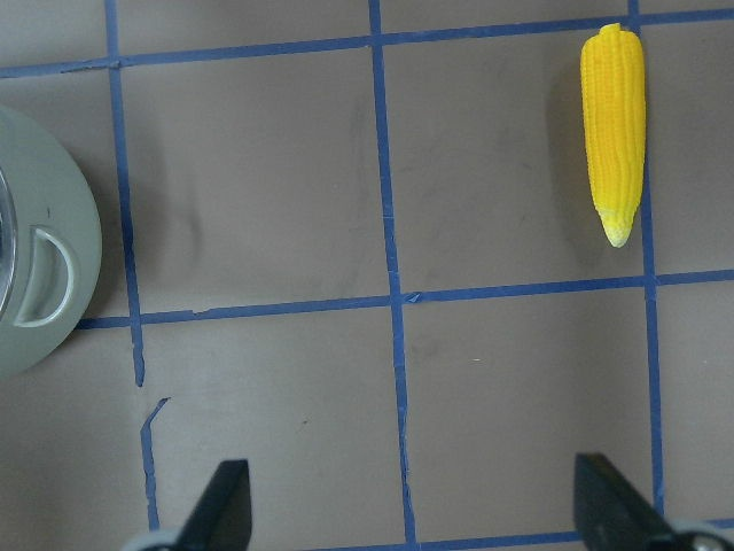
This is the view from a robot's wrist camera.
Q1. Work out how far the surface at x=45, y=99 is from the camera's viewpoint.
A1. About 48.8 cm

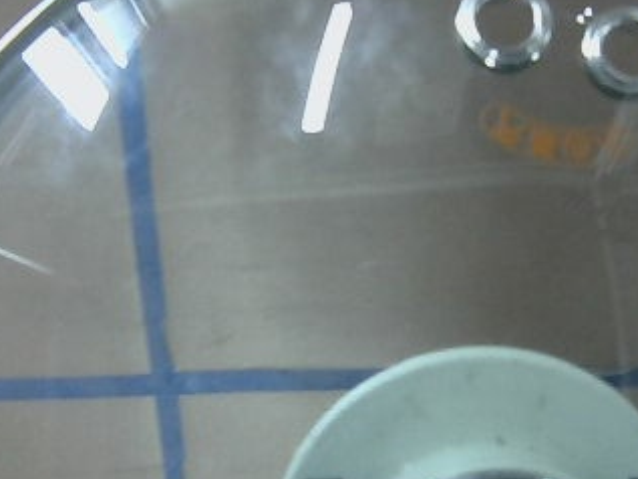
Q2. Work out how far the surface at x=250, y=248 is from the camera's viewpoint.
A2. About 39.1 cm

